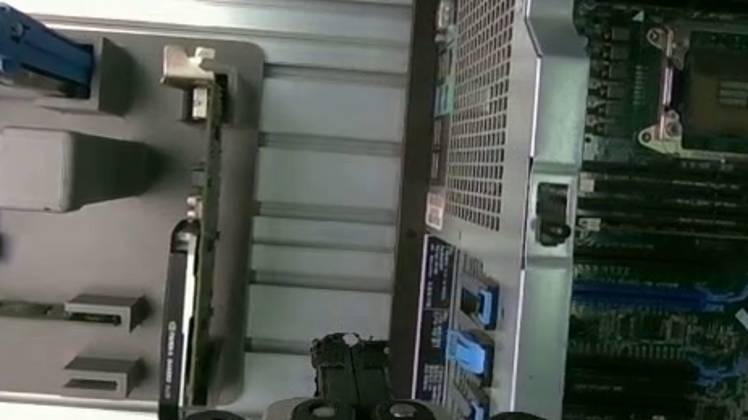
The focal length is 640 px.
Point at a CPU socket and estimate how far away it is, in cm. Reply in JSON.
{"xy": [734, 84], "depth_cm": 34.9}
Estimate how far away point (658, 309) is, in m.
0.352
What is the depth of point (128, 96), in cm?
35.8
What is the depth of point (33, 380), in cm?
35.9
